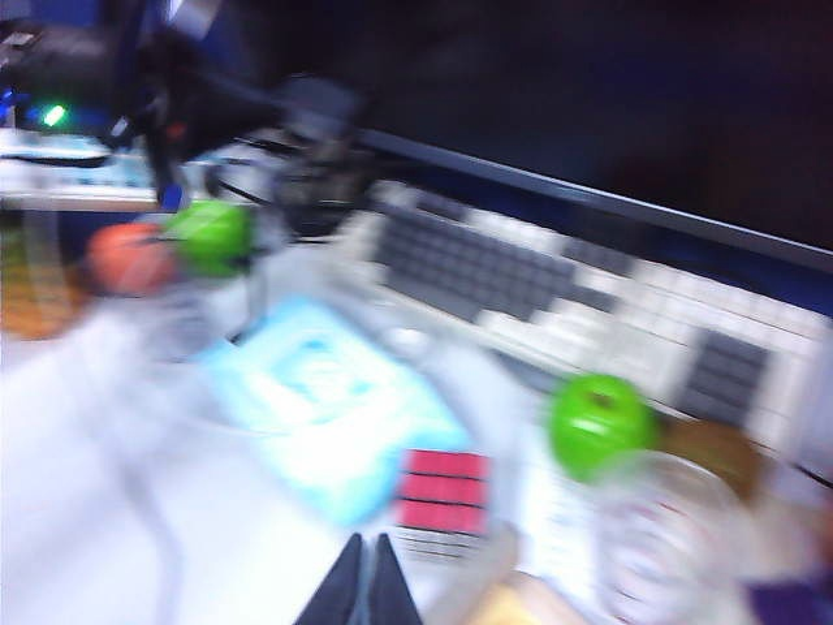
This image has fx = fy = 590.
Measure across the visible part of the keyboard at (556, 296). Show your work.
Actual span ≈ 44.3 cm
Opposite edges: (347, 221), (808, 387)
Span in pixels = √((808 - 347)² + (387 - 221)²) = 490 px
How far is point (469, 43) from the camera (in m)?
0.376
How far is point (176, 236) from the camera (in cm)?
60.5
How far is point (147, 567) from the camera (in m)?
0.444
